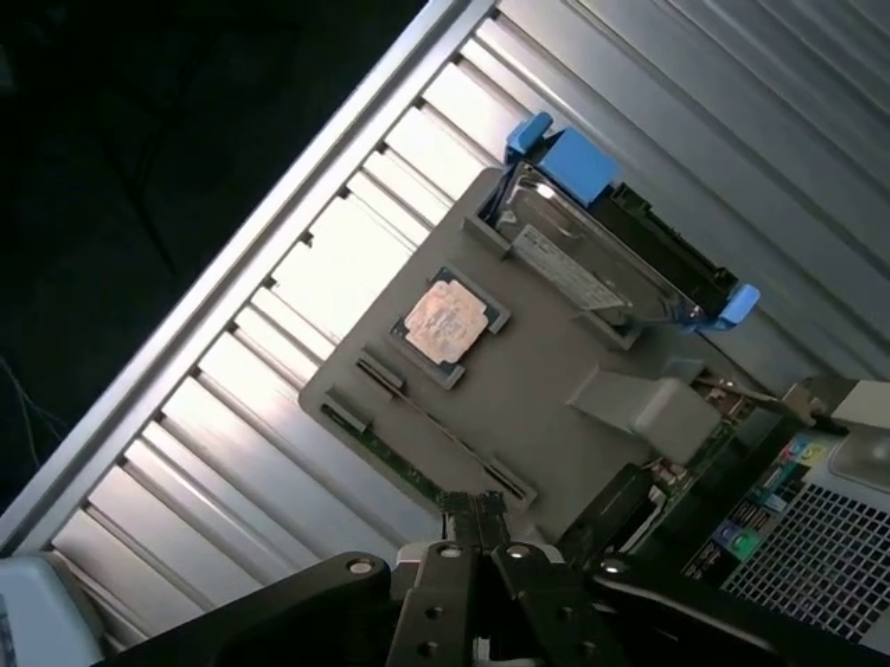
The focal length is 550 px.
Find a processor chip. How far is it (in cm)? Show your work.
Pixel: (447, 320)
Edges: (421, 351), (470, 292)
Apparent span = sqrt((470 - 421)^2 + (351 - 292)^2) = 77 px
Actual span: about 4.9 cm
Depth = focal length * actual span / apparent span = 550 * 4.9 / 77 = 35.0 cm
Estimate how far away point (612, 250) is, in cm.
22.4
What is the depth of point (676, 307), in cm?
23.0
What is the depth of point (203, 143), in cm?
115.2
